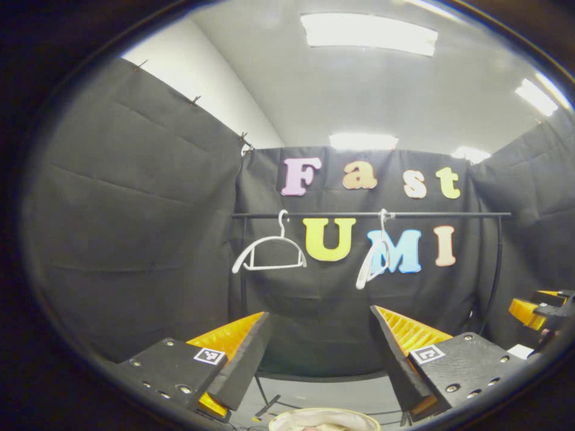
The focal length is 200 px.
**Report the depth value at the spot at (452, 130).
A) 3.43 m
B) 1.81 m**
B

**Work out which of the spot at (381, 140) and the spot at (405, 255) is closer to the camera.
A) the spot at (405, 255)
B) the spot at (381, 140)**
A

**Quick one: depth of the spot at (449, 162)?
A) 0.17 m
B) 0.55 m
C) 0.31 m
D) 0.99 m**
D

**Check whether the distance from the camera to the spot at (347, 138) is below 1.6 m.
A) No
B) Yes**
A

